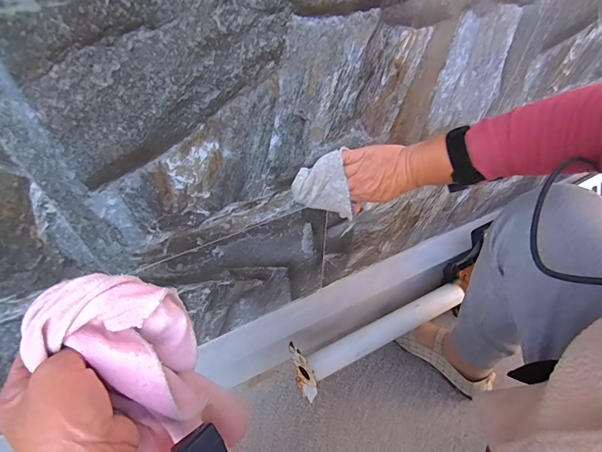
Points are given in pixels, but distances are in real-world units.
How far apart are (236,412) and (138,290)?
0.795ft

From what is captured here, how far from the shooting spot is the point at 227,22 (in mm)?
292

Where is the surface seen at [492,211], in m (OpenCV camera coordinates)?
(0.451, -0.034, 0.844)

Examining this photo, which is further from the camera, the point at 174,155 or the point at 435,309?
the point at 435,309

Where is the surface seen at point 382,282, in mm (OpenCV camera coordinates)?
(175, 121, 769)

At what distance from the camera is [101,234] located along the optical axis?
1.258ft

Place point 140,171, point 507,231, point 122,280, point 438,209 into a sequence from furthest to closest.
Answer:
point 438,209 > point 507,231 > point 140,171 > point 122,280

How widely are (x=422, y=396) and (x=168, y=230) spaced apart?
614mm

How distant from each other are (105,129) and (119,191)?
71mm

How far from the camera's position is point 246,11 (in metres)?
0.293

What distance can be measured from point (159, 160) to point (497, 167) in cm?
35.7

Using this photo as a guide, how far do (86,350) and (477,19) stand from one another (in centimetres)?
49.9

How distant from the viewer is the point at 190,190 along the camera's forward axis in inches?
15.66

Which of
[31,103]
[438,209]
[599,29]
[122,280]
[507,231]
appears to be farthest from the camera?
[438,209]

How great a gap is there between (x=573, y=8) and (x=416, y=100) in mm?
253

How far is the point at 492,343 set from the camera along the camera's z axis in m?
0.582

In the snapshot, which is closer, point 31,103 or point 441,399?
point 31,103

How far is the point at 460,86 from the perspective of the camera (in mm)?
486

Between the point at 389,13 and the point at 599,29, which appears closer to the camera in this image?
the point at 389,13

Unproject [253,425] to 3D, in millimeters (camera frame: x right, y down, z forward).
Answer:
(-92, 389, 699)

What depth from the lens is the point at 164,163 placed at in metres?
0.358

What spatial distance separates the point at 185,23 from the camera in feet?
0.913

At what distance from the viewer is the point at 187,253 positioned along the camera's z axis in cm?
47.0
